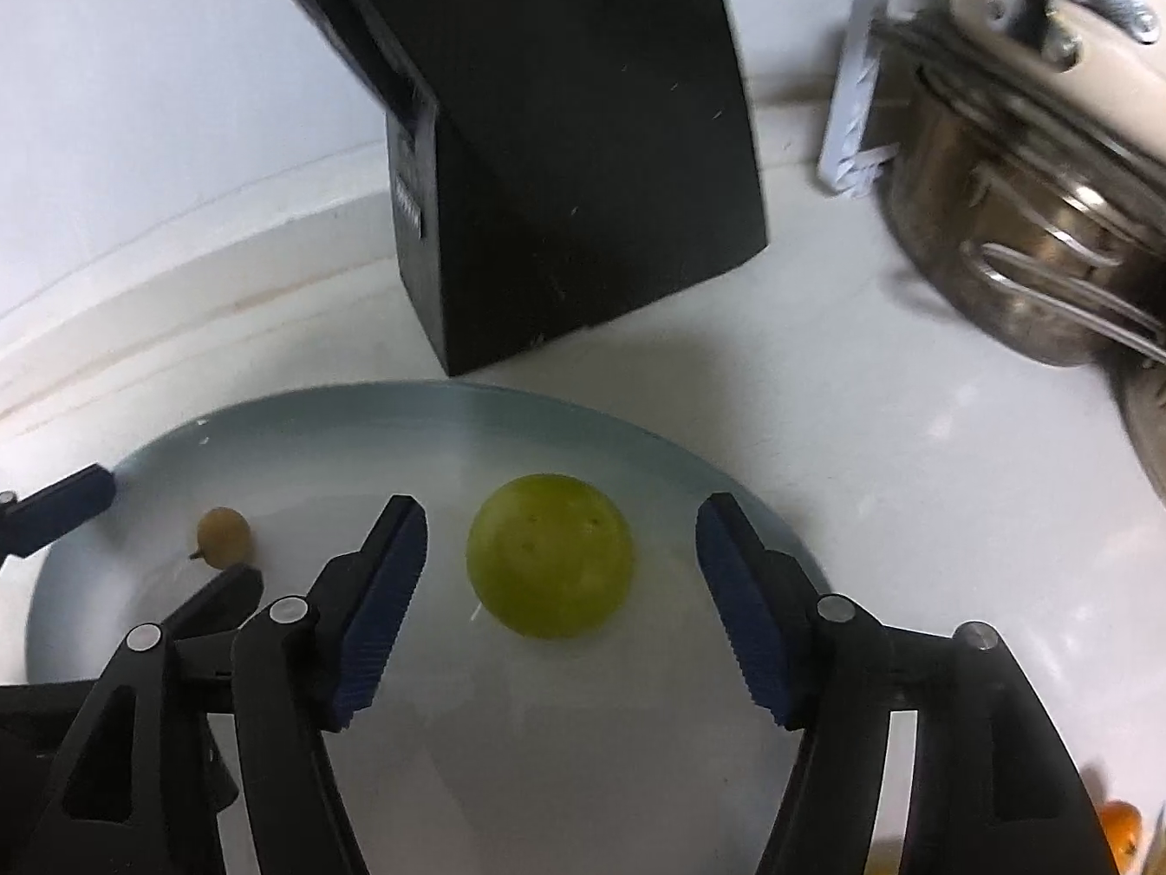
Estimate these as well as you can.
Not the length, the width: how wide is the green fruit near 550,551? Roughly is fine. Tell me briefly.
The width across the green fruit near 550,551 works out to 5 cm.
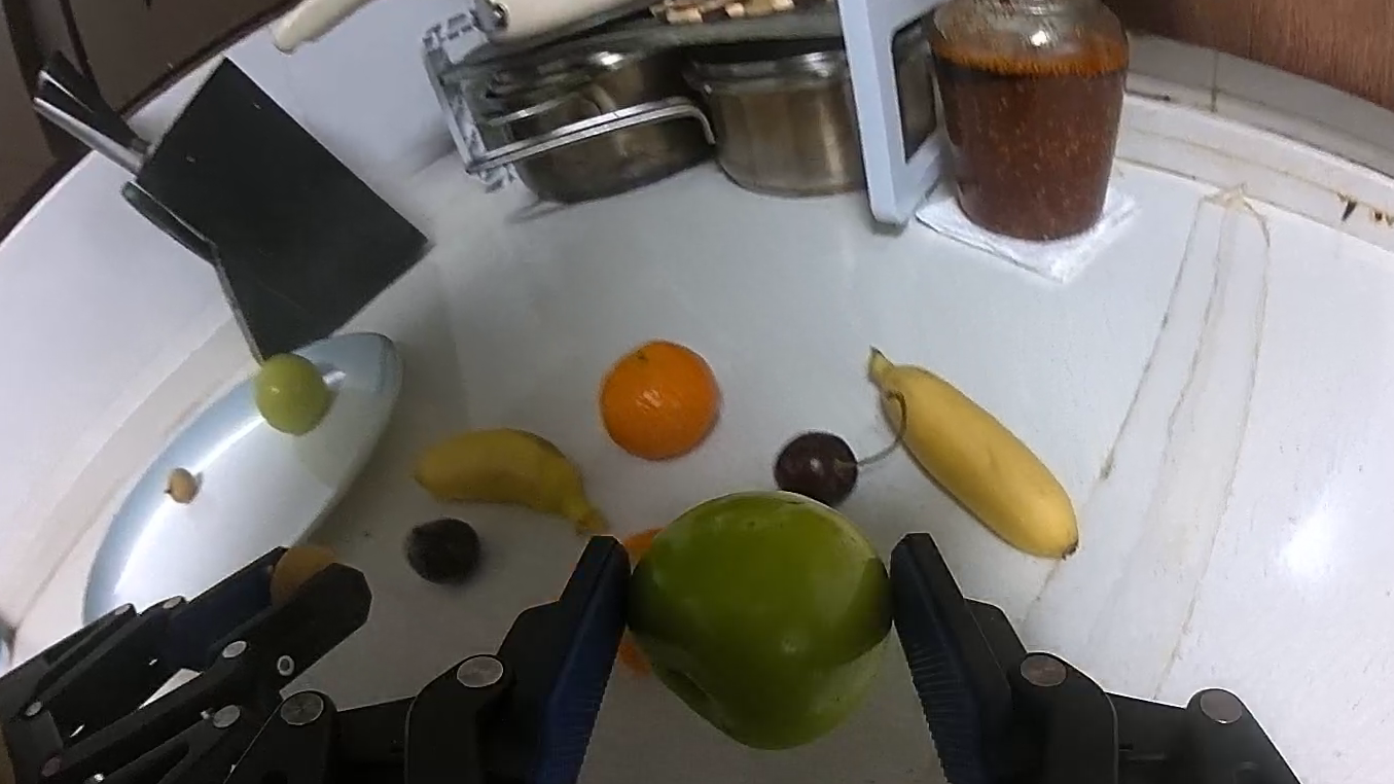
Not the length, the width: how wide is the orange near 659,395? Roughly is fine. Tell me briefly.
The width across the orange near 659,395 works out to 5 cm.
